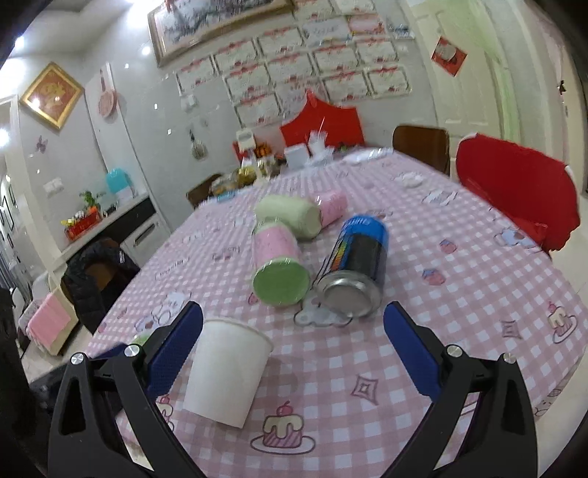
Do you think the blue-and-black can at (350,279) is narrow enough for the gripper fingers if they open to 6 in?
yes
For the blue-and-black can at (350,279), the stationary target, which direction must the white paper cup at (231,354) be moved horizontally in the image?
right
Is the green lid at (282,282) too wide to fit between the fingers when they open to 1 in?
yes
